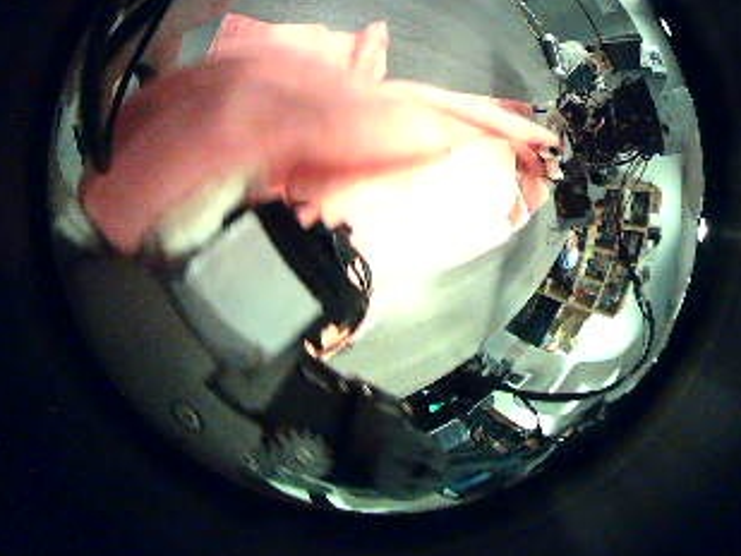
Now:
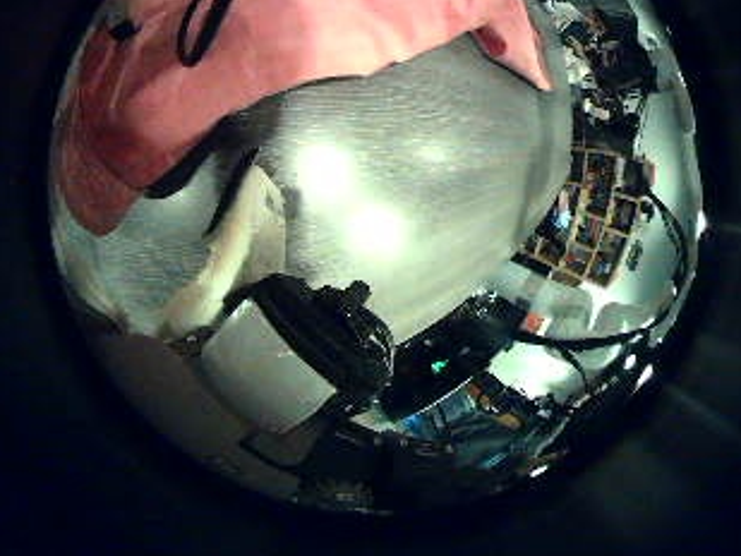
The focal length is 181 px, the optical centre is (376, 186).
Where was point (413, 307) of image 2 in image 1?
[410, 380]
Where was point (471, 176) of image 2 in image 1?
[452, 315]
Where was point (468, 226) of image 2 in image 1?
[450, 338]
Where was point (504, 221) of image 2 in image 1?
[485, 321]
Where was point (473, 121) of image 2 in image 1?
[457, 286]
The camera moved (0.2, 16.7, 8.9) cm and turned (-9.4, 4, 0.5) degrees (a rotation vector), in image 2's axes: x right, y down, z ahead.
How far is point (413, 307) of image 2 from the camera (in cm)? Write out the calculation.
In image 1: (410, 380)
Lens distortion: too large to triangulate
Estimated depth: about 18.1 cm
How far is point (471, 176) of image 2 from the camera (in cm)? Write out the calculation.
In image 1: (452, 315)
Lens distortion: too large to triangulate
Estimated depth: about 17.4 cm
